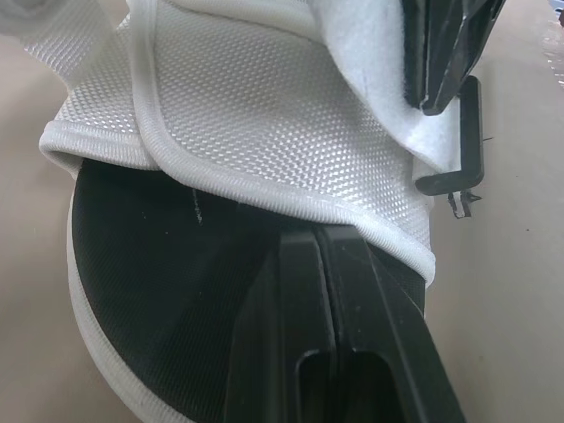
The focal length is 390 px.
Input: does the spot at pixel x=135, y=401 sit closer to the lens than the spot at pixel x=429, y=279 does
A: No
B: Yes
Output: B
Input: is the spot at pixel x=201, y=90 closer than 3 in to the camera
A: Yes
B: No
Output: B
Input: How far into the scene is the spot at pixel x=89, y=146, counting from the camera?
A: 4.0 in
B: 2.3 in
Output: A
Input: What is the depth value of the spot at pixel x=415, y=109?
A: 3.8 in
B: 2.0 in
C: 7.1 in
Output: A
